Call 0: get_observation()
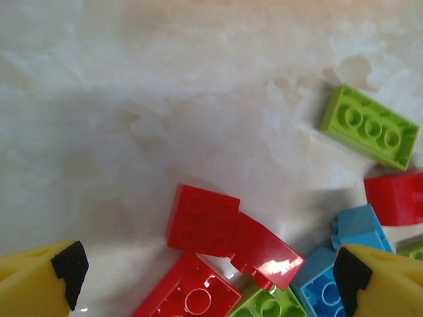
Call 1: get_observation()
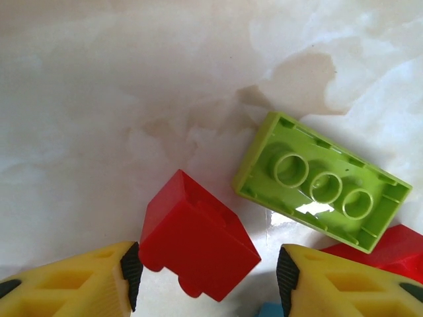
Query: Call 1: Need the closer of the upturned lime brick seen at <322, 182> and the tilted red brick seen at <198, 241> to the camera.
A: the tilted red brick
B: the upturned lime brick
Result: A: the tilted red brick
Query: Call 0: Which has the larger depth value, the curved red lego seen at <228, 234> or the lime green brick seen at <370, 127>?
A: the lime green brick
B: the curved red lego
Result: A: the lime green brick
